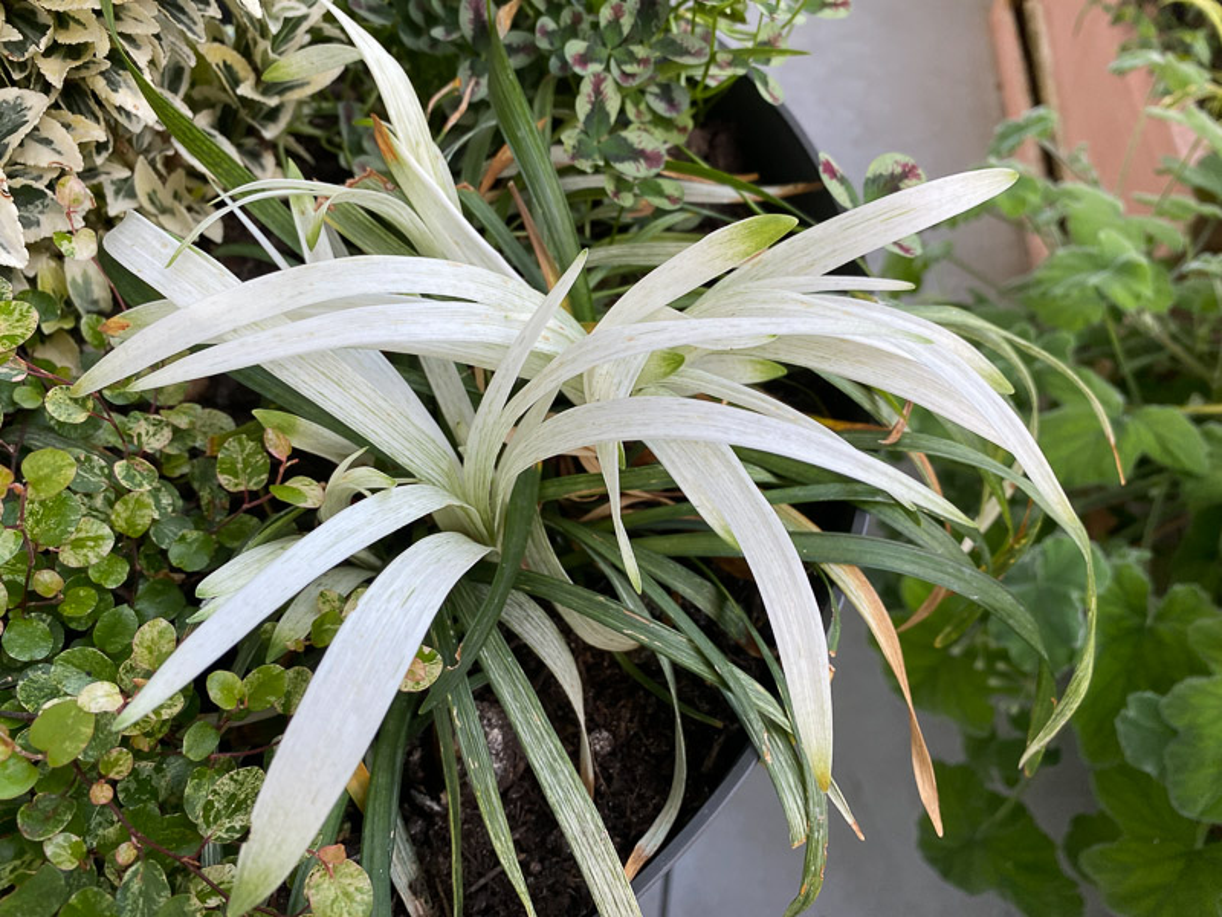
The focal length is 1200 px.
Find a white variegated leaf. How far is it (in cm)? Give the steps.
Location: (284, 586)
Endpoints: (116, 723), (425, 485)
Size in the image = √((425 − 116)² + (723 − 485)²) = 390 px
Real size ≈ 14.0 cm
Distance from the camera = focal length × real size ÷ size in the image = 1200 × 14.0 ÷ 390 = 43.1 cm
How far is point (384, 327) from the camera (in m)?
0.464
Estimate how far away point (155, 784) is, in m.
0.489
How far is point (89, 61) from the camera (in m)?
0.568
